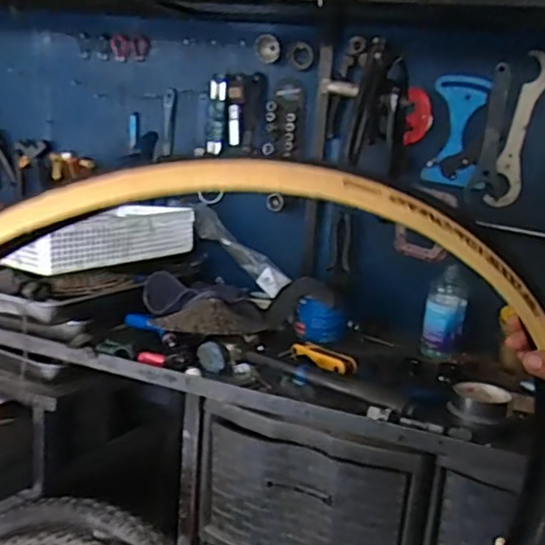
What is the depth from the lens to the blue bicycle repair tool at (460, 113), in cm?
111.8
